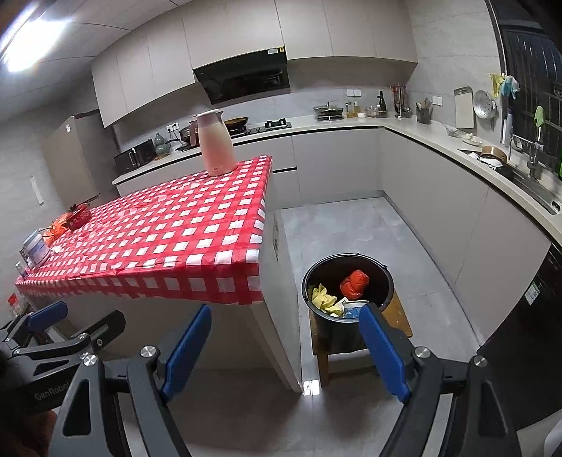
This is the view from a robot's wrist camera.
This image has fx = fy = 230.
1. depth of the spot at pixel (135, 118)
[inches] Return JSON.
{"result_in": 85.2}
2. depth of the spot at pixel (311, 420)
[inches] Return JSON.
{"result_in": 28.2}
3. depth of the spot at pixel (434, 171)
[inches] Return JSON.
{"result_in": 45.4}
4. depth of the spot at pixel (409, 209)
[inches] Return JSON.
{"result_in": 64.1}
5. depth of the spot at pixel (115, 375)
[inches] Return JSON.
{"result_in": 2.5}
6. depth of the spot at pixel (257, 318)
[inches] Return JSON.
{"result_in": 19.3}
